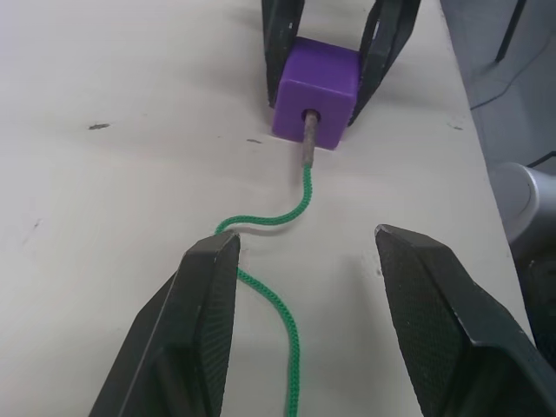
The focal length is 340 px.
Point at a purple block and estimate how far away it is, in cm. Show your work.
Location: (319, 80)
Edges: (279, 84), (355, 103)
Size in the image = sqrt((355 - 279)^2 + (103 - 84)^2) = 78 px
Real size: about 2.8 cm
Distance from the camera = focal length * real size / size in the image = 340 * 2.8 / 78 = 12.2 cm
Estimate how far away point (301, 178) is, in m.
0.135
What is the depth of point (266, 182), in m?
0.131
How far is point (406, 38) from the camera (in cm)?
12.7
